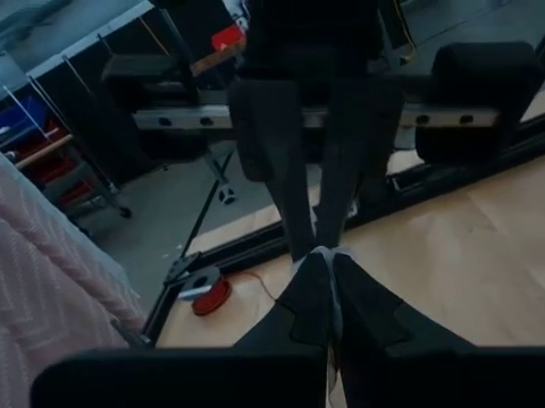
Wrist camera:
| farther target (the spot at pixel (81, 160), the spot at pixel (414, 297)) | spot at pixel (81, 160) |
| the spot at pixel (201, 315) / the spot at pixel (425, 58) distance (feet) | 12.1 |
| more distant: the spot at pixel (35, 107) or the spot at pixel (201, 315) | spot at pixel (35, 107) |
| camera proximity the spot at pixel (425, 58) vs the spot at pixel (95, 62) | spot at pixel (425, 58) |
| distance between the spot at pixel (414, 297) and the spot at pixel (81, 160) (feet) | 13.4 |
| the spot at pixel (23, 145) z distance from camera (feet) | 13.0 |
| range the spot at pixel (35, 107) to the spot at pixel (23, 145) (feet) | 1.6 |
